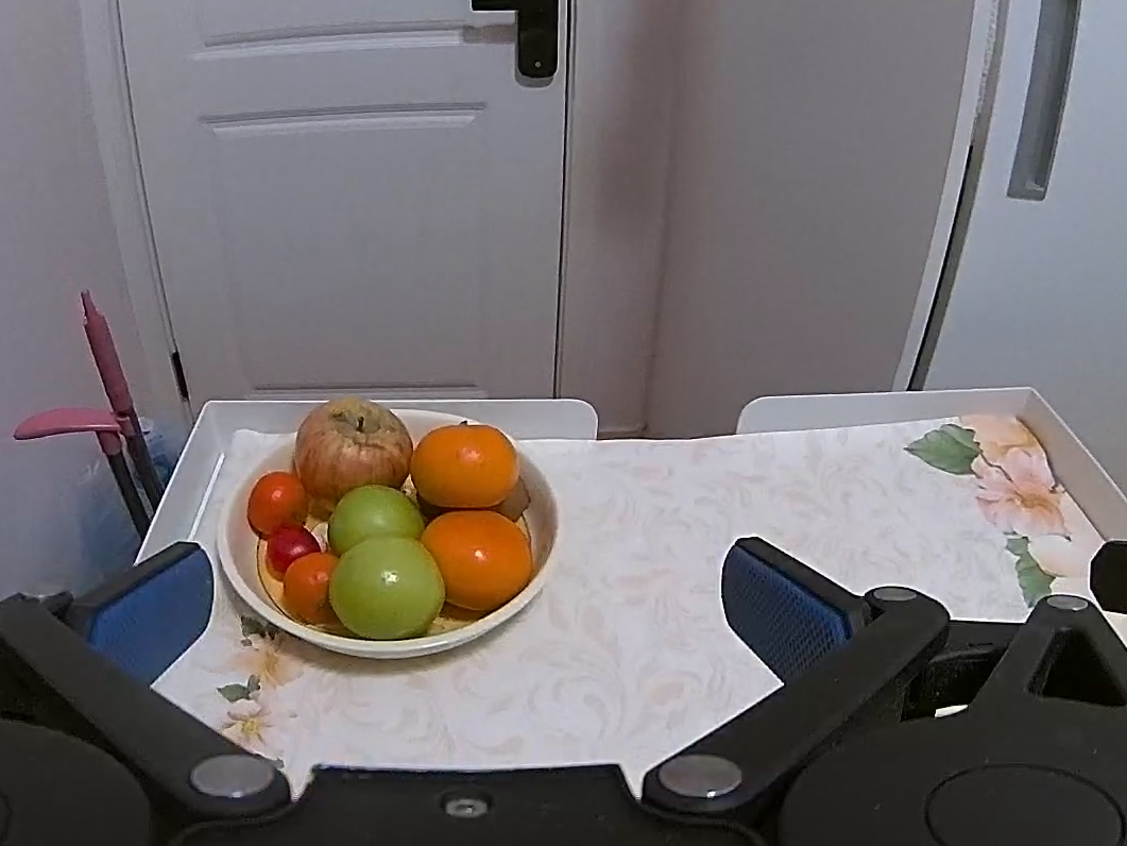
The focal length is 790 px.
Q1. Would the green apple at (386,584) sit on the left once the photo is rotated through 180 degrees?
A1. no

Q2. If the photo is revealed on screen with a downward wipe, which of the wrinkled brown apple at (351,444) or the green apple at (386,584) shows up first?
A2. the wrinkled brown apple

Q3. To turn away from the green apple at (386,584), should the wrist camera pan left or right?
A3. right

